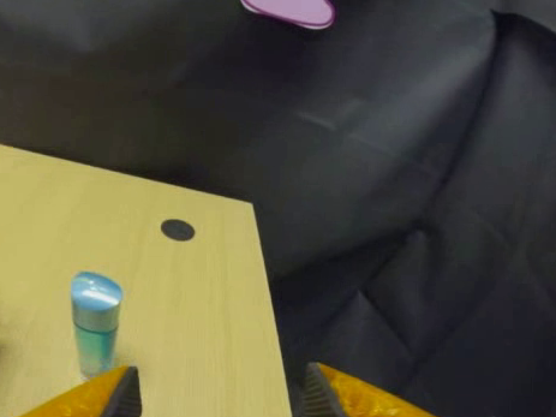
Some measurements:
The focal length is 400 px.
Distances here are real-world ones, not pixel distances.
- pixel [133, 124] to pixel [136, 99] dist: 0.053 metres
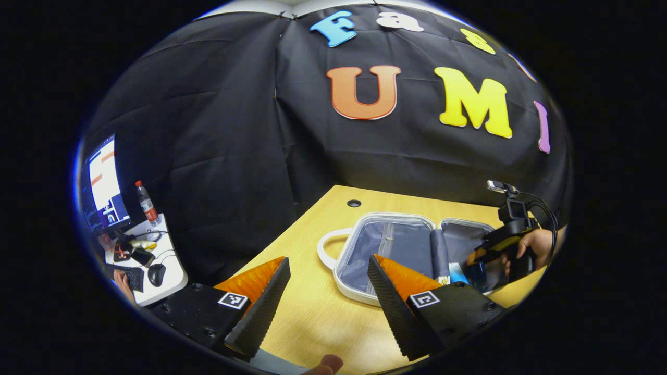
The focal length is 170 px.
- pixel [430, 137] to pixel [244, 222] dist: 0.919 metres
